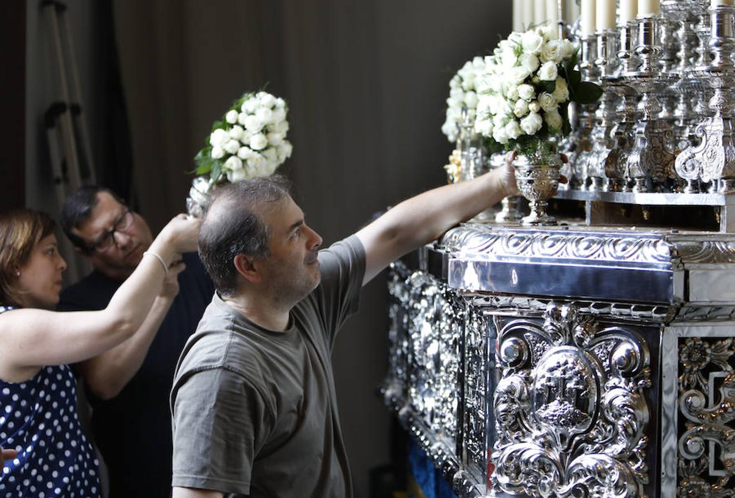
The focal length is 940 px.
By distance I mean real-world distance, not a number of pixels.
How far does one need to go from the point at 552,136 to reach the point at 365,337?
1.75m

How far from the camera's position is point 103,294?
3.06 metres

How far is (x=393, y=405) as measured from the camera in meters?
3.48

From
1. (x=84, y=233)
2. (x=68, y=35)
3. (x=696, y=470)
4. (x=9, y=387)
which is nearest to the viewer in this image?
(x=696, y=470)

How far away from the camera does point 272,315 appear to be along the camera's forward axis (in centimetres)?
217

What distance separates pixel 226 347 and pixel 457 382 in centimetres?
77

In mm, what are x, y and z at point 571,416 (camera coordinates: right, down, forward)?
(456, 375, 2098)

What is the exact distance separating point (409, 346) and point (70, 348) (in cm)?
123

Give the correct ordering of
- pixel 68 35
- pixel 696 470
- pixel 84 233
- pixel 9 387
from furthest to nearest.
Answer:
pixel 68 35 > pixel 84 233 > pixel 9 387 > pixel 696 470

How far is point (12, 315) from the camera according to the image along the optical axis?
248cm

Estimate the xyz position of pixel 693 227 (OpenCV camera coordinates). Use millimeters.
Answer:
(845, -55, 2428)

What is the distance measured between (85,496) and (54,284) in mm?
610

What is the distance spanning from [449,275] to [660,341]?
0.55 metres

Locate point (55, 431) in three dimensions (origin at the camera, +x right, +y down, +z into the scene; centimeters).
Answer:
(-86, 51, 260)

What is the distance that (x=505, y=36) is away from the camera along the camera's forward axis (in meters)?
3.87

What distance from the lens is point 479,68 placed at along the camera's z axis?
309 centimetres

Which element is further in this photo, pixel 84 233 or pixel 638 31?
pixel 84 233

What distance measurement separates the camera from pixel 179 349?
10.0ft

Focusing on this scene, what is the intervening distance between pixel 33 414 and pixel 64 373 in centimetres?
17

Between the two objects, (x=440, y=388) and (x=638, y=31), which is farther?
(x=440, y=388)

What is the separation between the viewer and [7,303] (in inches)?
103

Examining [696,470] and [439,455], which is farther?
[439,455]

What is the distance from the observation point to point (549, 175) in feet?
7.91
